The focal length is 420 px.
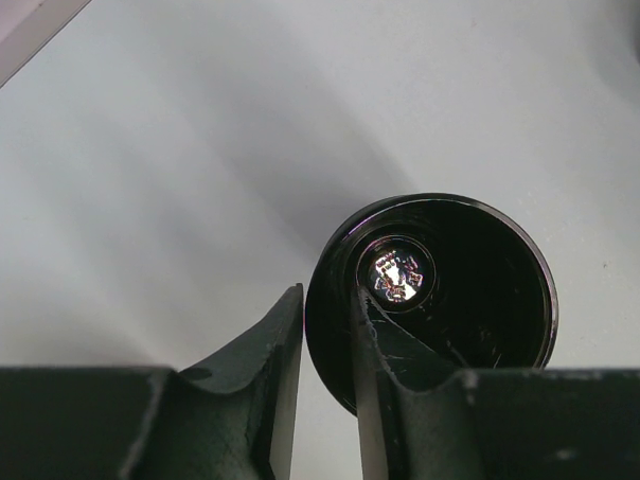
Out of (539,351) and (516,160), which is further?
(516,160)

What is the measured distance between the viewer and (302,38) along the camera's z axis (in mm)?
276

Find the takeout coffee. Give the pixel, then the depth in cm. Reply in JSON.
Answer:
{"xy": [464, 283], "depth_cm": 19.8}

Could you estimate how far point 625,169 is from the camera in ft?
0.887

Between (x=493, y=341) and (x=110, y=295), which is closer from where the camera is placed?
(x=493, y=341)

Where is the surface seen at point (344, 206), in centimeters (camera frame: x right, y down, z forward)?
(1.7, -2.3, 28.6)

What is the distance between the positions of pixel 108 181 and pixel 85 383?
0.297 metres

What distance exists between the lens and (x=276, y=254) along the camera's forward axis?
0.959 ft

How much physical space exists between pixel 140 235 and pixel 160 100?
96mm

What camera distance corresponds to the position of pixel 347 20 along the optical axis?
27.3cm

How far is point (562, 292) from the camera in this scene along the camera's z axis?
28.3 cm

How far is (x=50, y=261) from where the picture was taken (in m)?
0.304

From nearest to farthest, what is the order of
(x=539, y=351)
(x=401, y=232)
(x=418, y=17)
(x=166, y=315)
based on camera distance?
(x=539, y=351)
(x=401, y=232)
(x=418, y=17)
(x=166, y=315)

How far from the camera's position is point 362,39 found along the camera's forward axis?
0.898 ft

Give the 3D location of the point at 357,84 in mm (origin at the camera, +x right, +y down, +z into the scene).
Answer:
(25, -104, 277)

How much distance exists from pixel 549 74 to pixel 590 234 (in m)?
0.111

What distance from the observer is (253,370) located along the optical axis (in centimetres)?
7.4

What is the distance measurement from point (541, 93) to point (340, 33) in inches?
5.48
